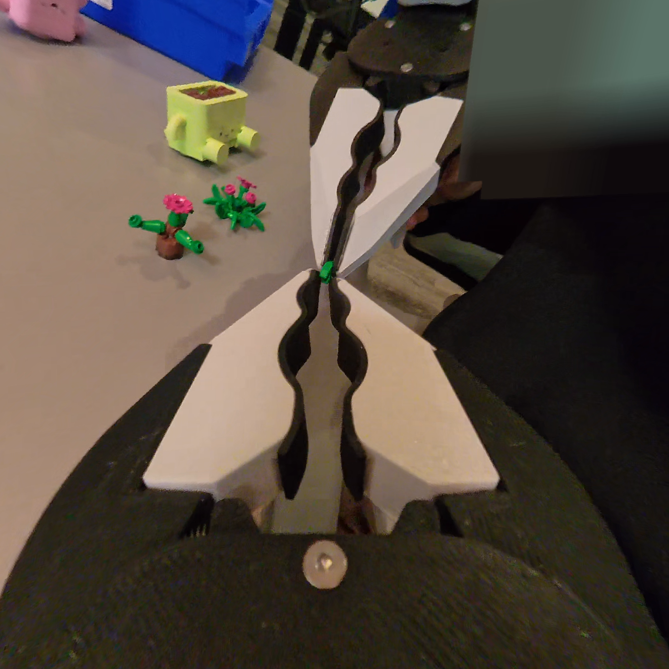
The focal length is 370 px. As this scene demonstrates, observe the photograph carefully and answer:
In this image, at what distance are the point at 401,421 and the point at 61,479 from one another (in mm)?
134

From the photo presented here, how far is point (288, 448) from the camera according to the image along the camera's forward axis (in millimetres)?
72

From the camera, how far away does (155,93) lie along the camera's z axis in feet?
1.037

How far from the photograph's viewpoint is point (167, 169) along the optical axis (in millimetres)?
264

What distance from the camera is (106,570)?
0.054 metres

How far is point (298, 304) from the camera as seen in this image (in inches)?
4.44

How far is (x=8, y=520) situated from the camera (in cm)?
12.5

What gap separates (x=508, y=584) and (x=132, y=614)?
48mm

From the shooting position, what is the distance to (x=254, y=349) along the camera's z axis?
95 millimetres

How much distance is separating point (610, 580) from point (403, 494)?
3.1 centimetres

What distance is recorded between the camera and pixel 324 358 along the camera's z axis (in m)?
0.229

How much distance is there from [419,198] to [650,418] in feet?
0.467

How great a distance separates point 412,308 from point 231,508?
0.274 metres

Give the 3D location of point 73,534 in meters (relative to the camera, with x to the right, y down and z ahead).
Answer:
(-0.041, 0.031, 0.058)

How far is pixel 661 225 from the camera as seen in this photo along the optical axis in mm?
197

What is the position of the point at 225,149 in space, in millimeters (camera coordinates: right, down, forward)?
(-85, -145, 276)

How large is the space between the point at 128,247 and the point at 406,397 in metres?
0.198

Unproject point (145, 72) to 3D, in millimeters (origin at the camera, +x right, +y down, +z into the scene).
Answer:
(-180, -249, 329)
